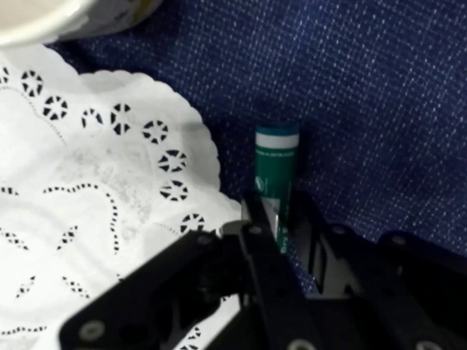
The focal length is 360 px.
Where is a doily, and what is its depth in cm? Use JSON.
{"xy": [74, 181], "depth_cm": 19.1}
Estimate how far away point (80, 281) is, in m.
0.21
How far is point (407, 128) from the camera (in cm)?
16.7
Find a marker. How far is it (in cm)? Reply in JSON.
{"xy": [277, 136], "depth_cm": 14.6}
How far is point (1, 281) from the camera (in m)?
0.22
